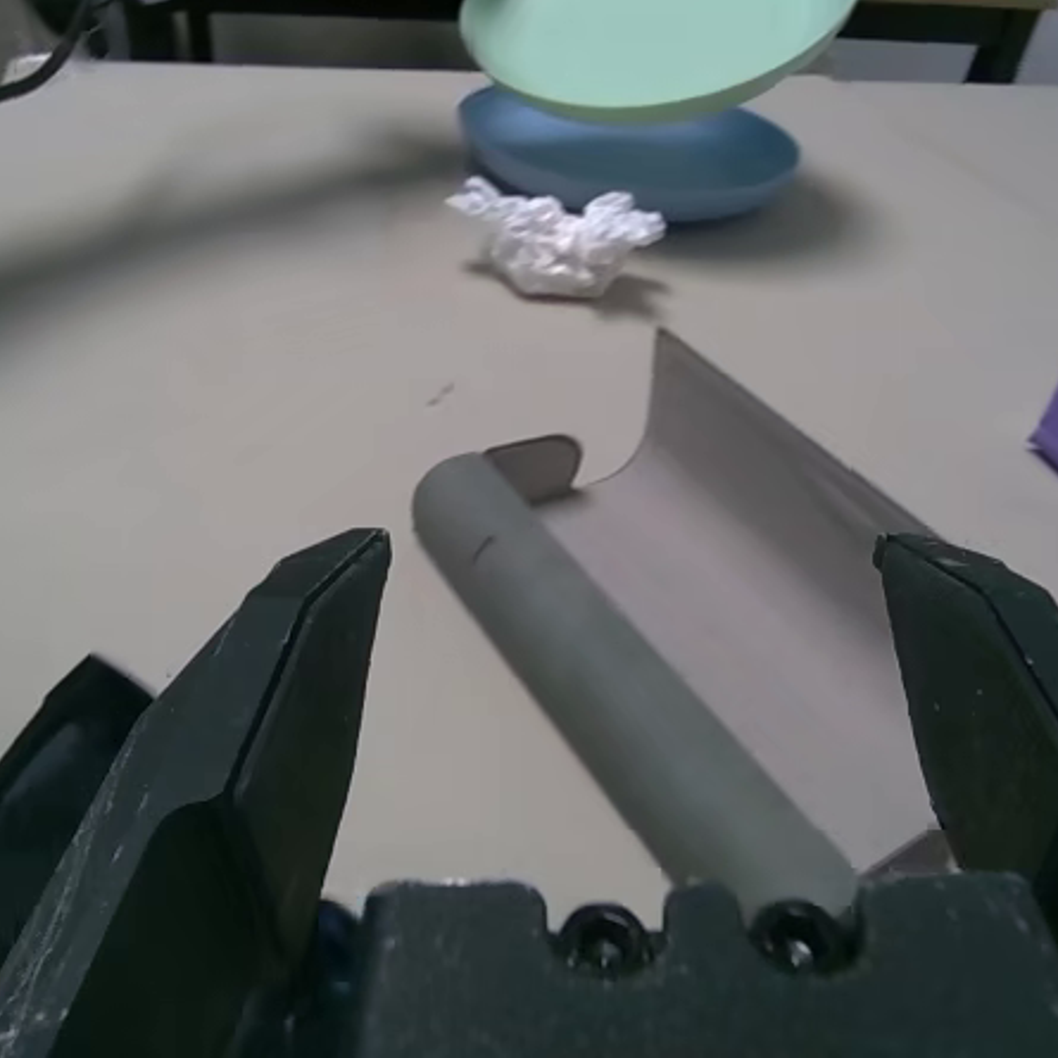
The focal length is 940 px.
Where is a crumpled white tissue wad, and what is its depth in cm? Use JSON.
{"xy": [552, 234], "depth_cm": 39.6}
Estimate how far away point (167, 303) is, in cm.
36.4
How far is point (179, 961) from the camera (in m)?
0.074
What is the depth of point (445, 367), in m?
0.350
